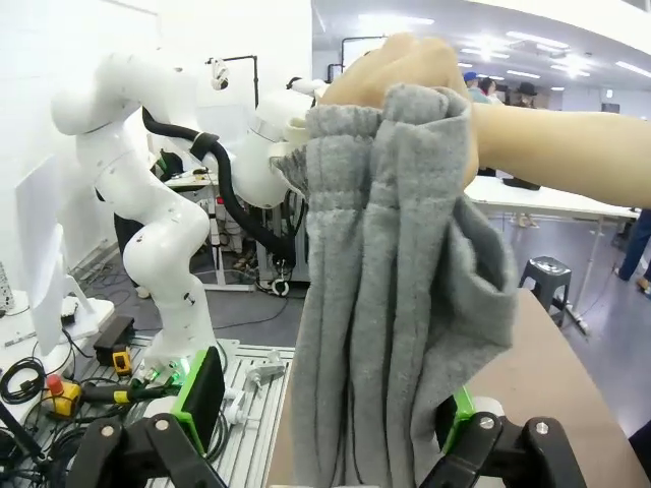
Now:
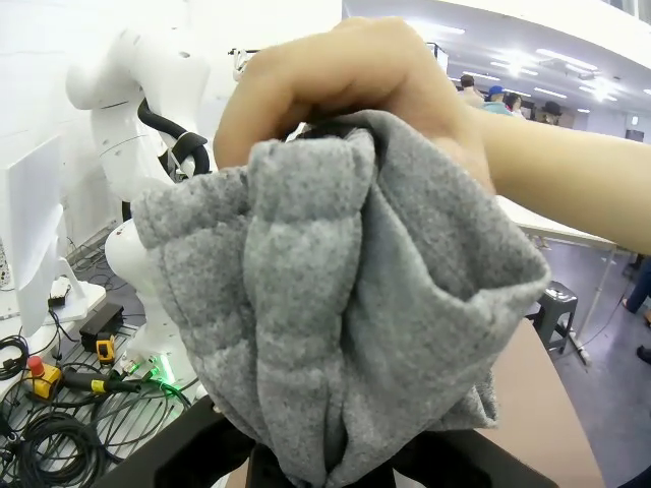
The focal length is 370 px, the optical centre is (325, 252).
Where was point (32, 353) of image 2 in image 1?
[48, 372]
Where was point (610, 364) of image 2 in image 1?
[609, 332]
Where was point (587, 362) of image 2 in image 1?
[586, 332]
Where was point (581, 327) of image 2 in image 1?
[577, 299]
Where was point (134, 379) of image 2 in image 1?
[156, 386]
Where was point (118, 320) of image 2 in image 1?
[130, 332]
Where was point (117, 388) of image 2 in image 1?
[141, 396]
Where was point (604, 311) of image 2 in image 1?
[598, 281]
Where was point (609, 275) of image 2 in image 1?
[599, 246]
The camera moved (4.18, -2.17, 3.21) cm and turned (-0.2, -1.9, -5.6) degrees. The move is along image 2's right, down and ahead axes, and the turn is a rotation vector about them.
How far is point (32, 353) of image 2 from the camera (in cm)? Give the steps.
Same point in image 1: (48, 372)
Lens distortion: too large to triangulate
Depth by eye ≈ 67.0 cm
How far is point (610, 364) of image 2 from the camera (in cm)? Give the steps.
Same point in image 1: (609, 332)
Lens distortion: too large to triangulate
Depth by eye ≈ 188.2 cm
